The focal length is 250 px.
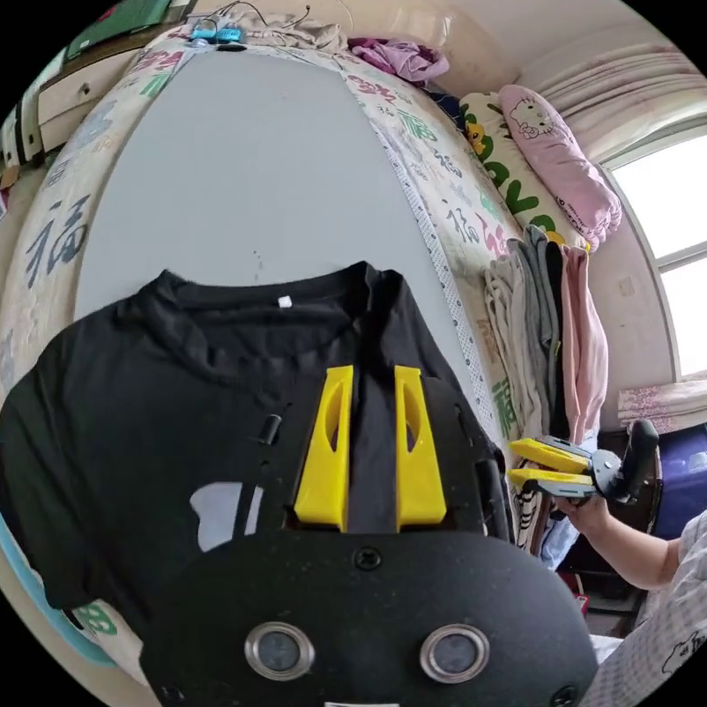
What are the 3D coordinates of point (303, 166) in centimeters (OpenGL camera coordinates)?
(-7.4, 26.1, -28.6)

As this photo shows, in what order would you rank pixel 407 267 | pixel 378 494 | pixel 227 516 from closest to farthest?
pixel 227 516 → pixel 378 494 → pixel 407 267

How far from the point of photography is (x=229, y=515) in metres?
0.156

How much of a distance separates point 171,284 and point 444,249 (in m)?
0.397

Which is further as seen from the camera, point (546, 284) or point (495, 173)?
point (495, 173)

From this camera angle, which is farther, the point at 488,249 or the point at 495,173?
the point at 495,173

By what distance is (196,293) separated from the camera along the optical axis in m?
0.182

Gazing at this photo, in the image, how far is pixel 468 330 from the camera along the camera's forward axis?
361 millimetres

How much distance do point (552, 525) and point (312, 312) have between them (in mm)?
609

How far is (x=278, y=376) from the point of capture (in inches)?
7.99

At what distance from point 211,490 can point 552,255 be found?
0.573m

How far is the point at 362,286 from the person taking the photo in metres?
0.259

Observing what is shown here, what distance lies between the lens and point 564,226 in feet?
2.081

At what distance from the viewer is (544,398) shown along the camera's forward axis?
0.362 m

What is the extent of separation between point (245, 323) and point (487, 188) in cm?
91.5

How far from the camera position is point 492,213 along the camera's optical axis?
23.71 inches

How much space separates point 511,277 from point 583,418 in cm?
31.0

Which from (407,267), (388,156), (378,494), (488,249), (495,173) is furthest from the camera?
(495,173)

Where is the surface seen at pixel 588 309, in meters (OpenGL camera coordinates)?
(0.433, 0.088, -0.324)

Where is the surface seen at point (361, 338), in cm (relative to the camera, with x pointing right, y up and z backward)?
(0.8, 1.5, -24.7)

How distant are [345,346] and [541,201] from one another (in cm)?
101.1

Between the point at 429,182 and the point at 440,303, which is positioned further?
the point at 429,182

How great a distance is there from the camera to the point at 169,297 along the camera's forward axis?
0.536 feet
